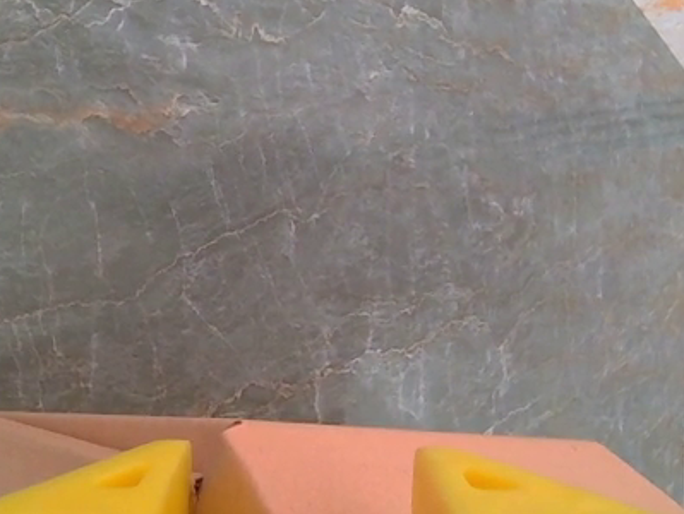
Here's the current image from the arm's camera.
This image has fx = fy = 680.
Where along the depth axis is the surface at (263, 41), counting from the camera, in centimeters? Looks like 24.0 cm.
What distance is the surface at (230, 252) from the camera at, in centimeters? Around 22.7 cm.
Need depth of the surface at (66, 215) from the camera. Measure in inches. Roughly 7.2 in.
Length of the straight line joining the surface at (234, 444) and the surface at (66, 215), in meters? Close to 0.112 m.
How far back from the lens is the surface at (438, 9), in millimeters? I'd estimate 328 mm.
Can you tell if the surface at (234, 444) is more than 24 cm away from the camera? no
